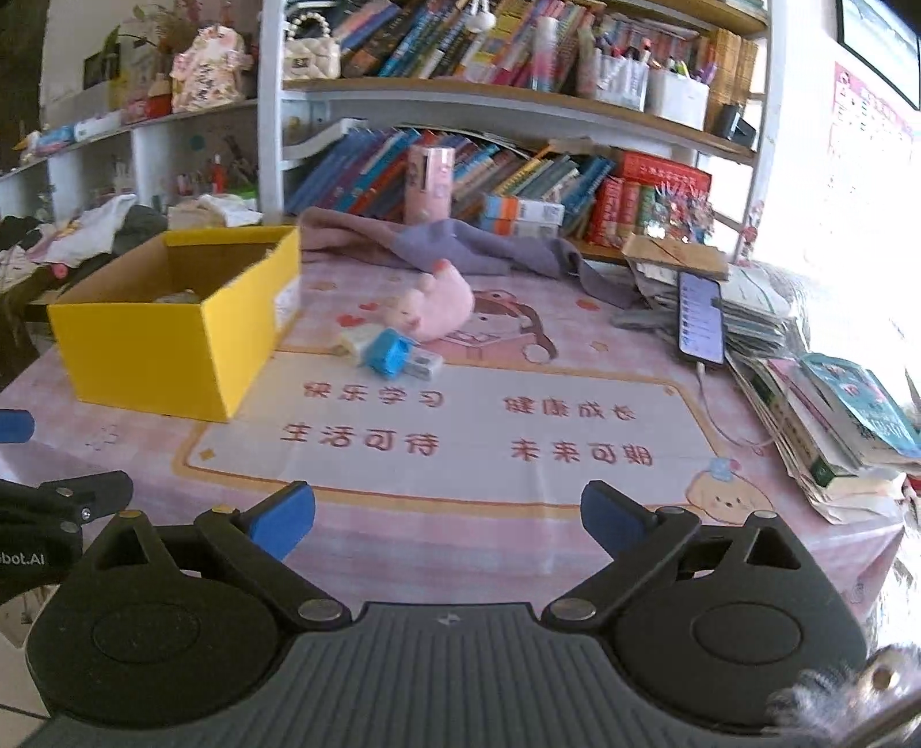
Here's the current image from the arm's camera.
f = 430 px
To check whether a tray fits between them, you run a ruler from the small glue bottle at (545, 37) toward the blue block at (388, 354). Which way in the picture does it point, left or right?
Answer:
left
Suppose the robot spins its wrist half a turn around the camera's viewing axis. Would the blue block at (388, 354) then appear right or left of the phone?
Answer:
right
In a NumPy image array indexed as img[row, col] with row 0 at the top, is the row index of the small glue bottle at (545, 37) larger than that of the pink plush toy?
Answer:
no
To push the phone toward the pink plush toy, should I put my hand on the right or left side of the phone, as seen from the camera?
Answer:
right
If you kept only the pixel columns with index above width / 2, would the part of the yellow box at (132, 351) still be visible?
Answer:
no
